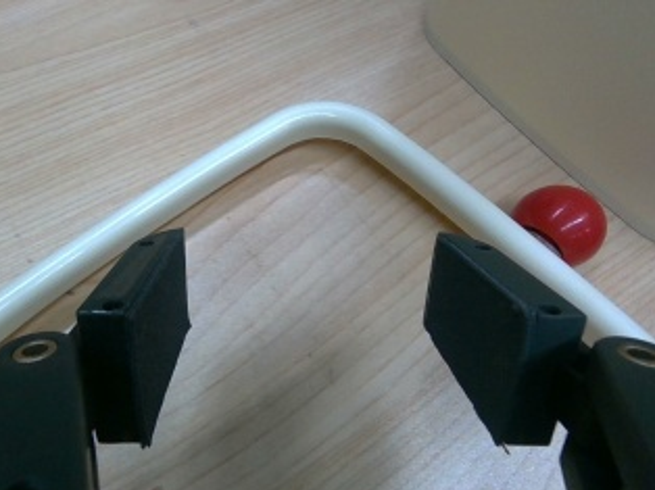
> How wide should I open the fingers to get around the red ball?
23 mm
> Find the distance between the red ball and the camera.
127 mm
